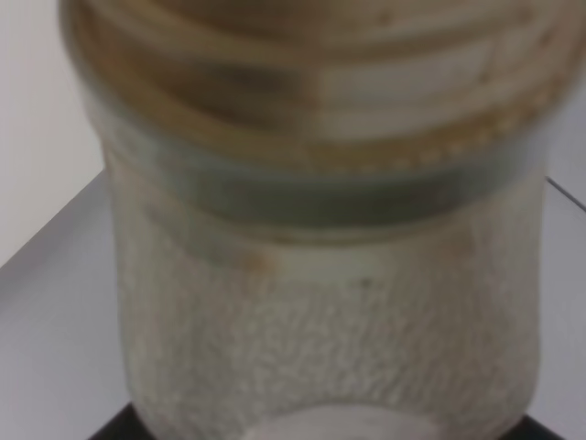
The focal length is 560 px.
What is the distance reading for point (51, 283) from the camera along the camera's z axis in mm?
307

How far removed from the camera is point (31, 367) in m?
0.348

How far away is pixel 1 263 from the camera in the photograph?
29.6 cm

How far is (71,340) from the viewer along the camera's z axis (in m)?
0.355

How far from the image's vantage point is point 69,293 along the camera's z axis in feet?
1.038

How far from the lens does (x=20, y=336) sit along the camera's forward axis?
31.4 cm

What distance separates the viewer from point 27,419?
0.377 m
